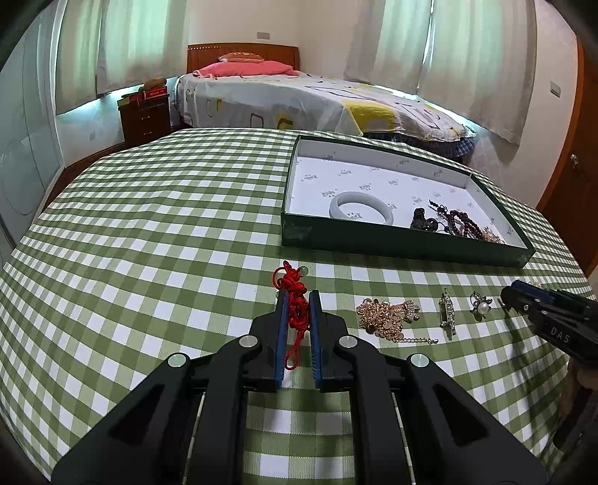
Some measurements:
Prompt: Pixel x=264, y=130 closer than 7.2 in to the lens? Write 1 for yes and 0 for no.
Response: 0

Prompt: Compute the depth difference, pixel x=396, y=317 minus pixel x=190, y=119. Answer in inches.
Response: -50.5 in.

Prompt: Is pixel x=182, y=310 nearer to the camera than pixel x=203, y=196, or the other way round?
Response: Pixel x=182, y=310.

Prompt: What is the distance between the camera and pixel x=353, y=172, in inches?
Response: 12.6 in.

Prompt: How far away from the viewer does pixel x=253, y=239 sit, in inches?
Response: 7.9 in.

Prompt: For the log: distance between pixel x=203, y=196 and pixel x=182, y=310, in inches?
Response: 5.8 in.

